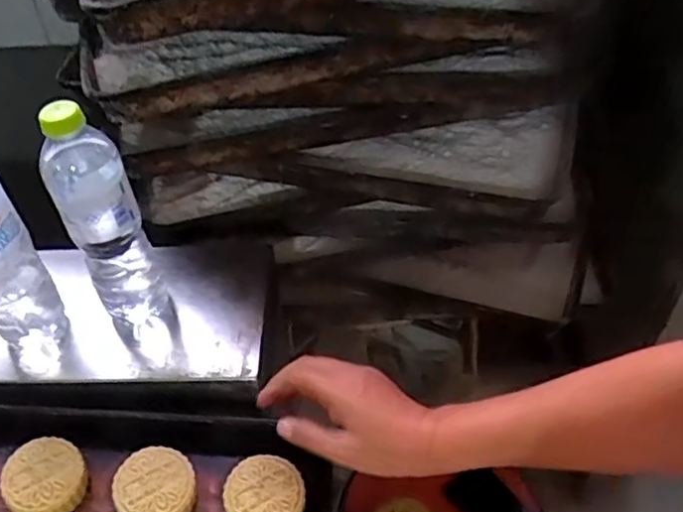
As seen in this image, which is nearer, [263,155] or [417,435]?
[417,435]

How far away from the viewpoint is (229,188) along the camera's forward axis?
83.1 cm

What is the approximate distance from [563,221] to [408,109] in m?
0.239

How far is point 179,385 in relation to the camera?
1.948ft

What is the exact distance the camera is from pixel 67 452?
1.794ft

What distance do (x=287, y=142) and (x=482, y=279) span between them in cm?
33.8

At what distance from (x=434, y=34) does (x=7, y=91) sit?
910 millimetres

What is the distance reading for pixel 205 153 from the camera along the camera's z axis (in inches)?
28.86

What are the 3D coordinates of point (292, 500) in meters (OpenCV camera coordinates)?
(-0.040, 0.200, 0.539)

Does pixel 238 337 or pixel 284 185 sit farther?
pixel 284 185

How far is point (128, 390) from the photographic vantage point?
1.941 feet

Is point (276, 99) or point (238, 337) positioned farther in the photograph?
point (276, 99)

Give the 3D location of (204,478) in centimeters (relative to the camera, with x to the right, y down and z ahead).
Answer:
(-12.0, 19.5, 57.0)

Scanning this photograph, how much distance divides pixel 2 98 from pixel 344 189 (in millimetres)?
818

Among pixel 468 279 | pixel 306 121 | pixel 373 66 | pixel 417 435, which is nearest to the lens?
pixel 417 435

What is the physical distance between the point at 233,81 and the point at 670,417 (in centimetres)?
47.8

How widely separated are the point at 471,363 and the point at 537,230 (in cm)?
44.1

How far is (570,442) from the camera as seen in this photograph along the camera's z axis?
0.458 meters

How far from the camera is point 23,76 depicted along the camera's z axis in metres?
1.195

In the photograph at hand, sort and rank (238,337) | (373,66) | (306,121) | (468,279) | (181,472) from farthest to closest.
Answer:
(468,279) > (306,121) > (373,66) > (238,337) > (181,472)

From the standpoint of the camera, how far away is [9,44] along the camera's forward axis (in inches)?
45.29

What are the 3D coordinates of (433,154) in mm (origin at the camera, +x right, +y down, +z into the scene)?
(109, -122, 807)

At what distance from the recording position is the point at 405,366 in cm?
122.4
